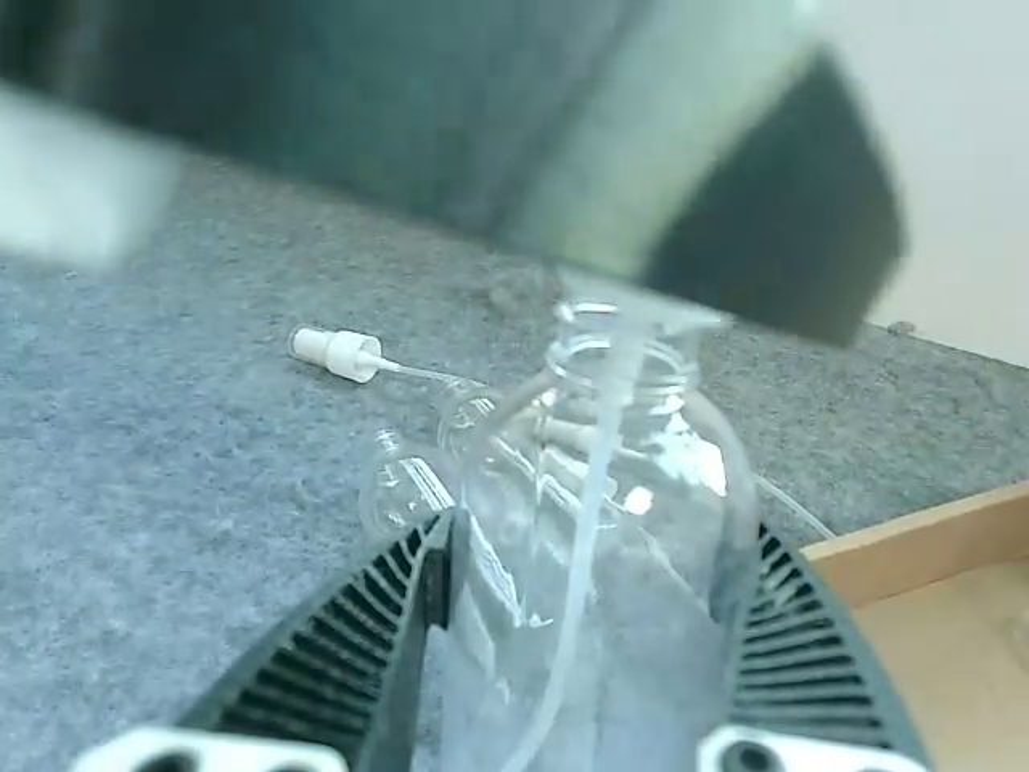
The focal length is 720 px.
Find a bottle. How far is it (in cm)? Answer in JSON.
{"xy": [608, 711], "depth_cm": 11.2}
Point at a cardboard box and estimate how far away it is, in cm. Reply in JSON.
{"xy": [934, 579], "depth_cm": 27.9}
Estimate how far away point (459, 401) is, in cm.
34.8
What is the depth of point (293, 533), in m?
0.276
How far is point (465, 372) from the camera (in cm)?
36.7
